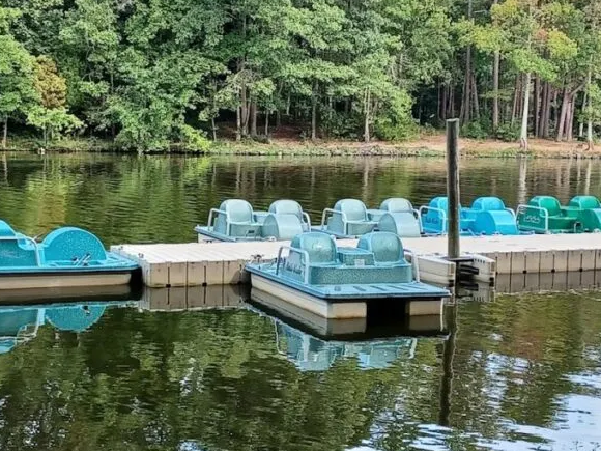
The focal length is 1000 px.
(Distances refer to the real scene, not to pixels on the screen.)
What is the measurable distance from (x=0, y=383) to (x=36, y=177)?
2509cm

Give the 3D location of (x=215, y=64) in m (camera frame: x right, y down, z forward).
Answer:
(-4.26, -8.01, 50.06)

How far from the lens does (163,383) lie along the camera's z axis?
1034 cm

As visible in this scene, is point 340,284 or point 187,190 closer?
point 340,284

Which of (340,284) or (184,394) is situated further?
(340,284)

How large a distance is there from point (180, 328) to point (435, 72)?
48256 millimetres

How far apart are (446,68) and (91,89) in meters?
23.7

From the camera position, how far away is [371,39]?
173 feet

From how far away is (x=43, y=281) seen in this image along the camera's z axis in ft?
49.3

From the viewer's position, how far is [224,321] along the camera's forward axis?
13.7m

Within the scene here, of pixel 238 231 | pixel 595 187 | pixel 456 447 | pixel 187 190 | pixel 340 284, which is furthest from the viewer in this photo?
pixel 595 187

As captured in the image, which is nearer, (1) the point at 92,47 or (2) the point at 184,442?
(2) the point at 184,442

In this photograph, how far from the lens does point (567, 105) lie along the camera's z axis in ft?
206

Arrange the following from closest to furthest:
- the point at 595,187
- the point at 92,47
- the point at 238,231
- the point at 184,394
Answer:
the point at 184,394
the point at 238,231
the point at 595,187
the point at 92,47

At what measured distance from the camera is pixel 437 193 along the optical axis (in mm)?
32743

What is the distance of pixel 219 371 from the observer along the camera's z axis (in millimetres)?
10872

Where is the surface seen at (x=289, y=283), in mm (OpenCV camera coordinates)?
(-156, 835, 14379)

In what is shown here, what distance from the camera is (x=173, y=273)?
15.8 metres

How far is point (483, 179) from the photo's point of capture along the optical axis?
39.1 meters

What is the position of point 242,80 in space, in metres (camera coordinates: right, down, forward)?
(-2.85, -7.20, 49.79)

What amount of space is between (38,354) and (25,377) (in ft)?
3.75

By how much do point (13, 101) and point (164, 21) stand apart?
8.25 meters

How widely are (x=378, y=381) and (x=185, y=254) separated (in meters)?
6.72
